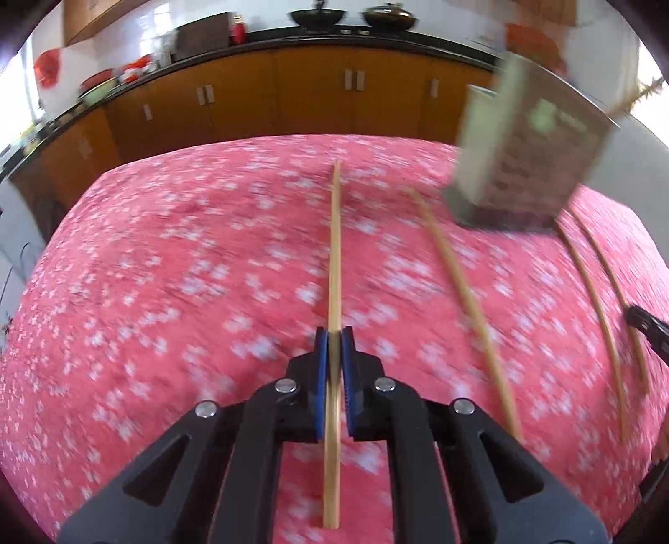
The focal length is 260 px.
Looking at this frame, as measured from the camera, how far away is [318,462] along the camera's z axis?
0.087m

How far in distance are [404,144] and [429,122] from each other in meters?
1.183

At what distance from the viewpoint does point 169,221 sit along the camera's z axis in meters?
0.176

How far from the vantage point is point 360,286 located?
0.143 metres

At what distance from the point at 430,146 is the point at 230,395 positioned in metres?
0.311

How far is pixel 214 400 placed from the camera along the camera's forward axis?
0.101 m

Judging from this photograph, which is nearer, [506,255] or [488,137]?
[488,137]

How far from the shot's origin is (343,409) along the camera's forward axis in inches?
4.15

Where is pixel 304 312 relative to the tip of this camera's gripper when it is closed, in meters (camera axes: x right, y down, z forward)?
(-0.015, -0.014, 0.002)

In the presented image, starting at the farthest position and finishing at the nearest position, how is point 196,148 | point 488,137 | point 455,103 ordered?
point 455,103, point 196,148, point 488,137

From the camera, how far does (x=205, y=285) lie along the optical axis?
141 mm

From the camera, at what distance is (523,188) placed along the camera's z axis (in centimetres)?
15.2

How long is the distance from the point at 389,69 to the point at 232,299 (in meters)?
1.306

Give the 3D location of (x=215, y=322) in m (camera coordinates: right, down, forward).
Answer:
(-0.063, 0.026, 0.126)

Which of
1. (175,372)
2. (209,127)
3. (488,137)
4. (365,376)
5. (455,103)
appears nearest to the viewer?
(365,376)

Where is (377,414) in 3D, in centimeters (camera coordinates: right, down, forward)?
(1.4, 4.3, 7.0)

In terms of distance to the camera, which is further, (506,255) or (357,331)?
(506,255)

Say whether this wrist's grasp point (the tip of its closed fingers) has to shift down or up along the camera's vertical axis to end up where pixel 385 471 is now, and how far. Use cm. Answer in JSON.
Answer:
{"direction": "down", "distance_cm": 5.0}

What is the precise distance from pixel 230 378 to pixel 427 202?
0.610ft

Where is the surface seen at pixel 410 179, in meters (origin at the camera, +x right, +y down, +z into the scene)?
(0.070, -0.084, 0.213)

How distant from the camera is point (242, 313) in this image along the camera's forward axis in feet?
0.428

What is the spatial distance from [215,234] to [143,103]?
154.6 cm

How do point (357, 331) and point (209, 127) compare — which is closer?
point (357, 331)

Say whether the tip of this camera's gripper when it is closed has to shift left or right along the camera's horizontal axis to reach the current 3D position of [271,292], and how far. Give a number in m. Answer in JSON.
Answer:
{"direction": "left", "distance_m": 0.033}

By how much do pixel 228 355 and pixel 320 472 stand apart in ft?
0.231

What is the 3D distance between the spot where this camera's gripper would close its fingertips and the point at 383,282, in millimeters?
44

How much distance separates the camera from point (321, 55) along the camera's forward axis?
2.851ft
